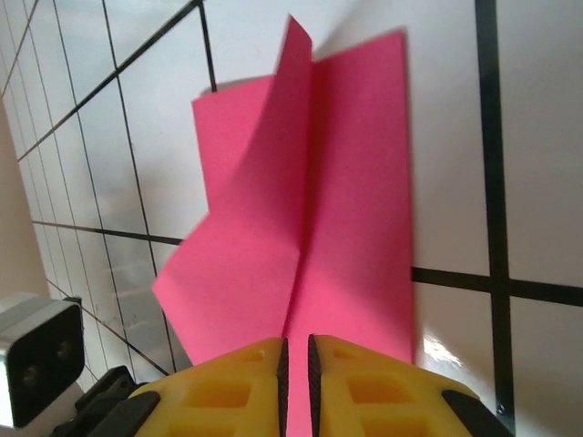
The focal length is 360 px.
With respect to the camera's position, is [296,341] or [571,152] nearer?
[571,152]

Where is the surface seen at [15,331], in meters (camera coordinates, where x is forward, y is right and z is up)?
(0.147, -0.114, -0.045)

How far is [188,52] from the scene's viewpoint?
5.90 inches

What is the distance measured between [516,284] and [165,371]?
0.24 meters

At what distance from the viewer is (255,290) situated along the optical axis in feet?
0.45

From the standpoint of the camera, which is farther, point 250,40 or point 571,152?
point 250,40

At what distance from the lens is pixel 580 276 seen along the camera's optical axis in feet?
0.22

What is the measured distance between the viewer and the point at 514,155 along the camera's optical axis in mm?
72

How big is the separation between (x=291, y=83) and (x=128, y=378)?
0.21 metres

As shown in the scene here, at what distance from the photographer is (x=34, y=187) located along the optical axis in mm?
514

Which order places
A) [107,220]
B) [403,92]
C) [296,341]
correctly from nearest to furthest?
[403,92]
[296,341]
[107,220]

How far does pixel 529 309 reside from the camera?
0.247 feet

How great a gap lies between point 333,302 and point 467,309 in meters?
0.04

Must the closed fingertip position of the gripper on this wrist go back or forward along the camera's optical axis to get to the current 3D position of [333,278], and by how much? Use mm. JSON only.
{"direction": "forward", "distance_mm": 21}

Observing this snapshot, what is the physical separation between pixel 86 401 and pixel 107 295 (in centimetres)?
14.5

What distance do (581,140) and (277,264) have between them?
90 millimetres

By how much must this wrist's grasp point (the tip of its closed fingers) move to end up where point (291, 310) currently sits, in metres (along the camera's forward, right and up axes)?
(0.040, -0.002, 0.002)

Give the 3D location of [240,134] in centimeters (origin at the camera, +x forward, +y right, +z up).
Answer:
(13.4, -1.9, 3.3)

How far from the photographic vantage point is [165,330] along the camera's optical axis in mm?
237

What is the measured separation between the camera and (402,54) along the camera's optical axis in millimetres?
84

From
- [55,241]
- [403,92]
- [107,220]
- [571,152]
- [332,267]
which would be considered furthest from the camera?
[55,241]

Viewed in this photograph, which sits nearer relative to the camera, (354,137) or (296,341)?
(354,137)

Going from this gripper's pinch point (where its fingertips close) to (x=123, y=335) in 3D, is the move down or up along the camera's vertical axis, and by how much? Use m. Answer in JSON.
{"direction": "down", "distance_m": 0.066}

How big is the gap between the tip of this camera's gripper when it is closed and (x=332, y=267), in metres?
0.03

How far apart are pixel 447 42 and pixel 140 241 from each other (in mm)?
215

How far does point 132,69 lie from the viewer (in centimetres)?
19.3

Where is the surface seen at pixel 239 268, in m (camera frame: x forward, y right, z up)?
(0.136, -0.020, -0.017)
